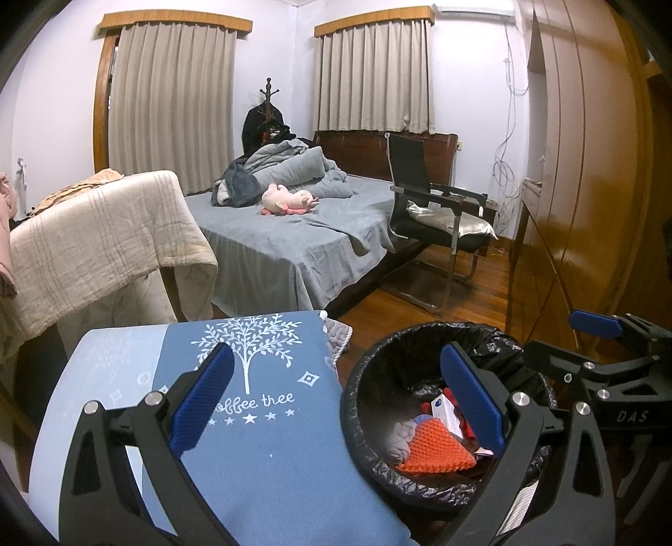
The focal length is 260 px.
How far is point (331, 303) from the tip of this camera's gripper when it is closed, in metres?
1.035

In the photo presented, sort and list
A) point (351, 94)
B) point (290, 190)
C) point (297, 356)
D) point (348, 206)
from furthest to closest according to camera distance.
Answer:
point (351, 94) → point (290, 190) → point (348, 206) → point (297, 356)

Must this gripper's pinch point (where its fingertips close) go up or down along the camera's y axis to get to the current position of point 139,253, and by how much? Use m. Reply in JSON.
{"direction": "up", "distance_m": 0.097}

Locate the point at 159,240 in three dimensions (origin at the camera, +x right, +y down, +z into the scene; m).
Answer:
(-0.503, -0.099, 0.600)

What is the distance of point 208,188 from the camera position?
97.12 inches

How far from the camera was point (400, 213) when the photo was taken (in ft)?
4.600

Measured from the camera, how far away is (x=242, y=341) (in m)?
0.436

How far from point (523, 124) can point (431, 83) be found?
1.011 metres

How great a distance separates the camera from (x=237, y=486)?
20.9 centimetres

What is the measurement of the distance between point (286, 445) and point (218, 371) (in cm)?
25.5

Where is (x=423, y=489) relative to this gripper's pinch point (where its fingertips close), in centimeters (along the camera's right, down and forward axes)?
(9.2, 19.2, 6.2)

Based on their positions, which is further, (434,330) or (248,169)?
(248,169)

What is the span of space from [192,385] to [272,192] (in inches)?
53.98

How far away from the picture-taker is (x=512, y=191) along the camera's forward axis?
197.8 cm

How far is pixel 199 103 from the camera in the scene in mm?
2004

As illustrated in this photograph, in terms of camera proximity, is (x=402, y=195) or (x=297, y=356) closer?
(x=297, y=356)

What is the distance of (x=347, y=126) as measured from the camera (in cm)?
268.4

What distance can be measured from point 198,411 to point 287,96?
379.0 cm

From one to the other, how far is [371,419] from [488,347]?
0.245 m

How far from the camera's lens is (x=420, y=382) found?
47.7 cm

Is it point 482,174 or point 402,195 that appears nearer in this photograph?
point 402,195

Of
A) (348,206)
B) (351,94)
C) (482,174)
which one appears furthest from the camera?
(351,94)

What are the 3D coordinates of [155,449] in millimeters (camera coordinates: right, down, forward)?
(-44, 42, 39)

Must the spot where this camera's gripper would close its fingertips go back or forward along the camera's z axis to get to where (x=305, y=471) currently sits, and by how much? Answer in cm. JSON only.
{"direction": "forward", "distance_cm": 10.8}

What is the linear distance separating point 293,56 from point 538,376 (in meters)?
4.131

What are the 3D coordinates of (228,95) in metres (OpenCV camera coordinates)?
(-1.253, -2.074, 2.233)

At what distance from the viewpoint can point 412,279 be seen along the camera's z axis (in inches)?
65.85
